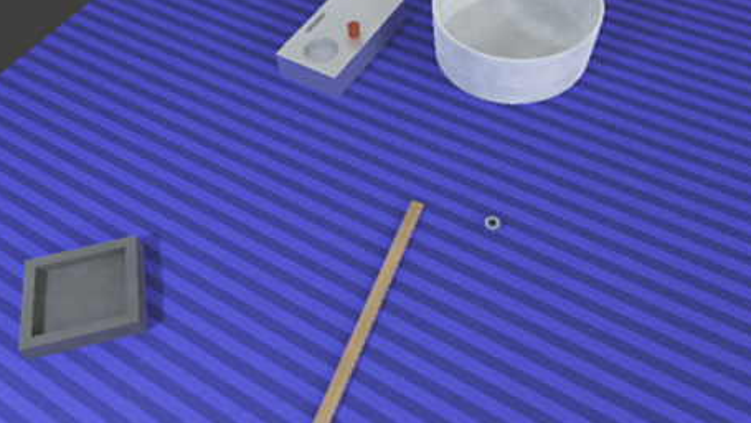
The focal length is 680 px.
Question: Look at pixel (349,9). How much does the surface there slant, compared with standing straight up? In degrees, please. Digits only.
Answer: 90

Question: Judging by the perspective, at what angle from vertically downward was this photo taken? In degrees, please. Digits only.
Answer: 35

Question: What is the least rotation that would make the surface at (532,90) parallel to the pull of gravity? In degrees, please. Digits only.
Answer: 4

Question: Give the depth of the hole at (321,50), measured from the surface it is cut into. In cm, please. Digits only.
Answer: 1.0

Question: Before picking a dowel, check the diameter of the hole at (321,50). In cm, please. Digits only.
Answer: 2.9

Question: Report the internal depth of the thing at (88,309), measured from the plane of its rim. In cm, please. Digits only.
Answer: 0.8

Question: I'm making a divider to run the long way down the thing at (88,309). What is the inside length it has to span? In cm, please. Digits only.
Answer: 6.1

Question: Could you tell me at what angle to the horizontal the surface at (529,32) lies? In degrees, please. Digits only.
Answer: 0

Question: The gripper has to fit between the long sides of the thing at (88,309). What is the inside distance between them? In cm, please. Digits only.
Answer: 5.3

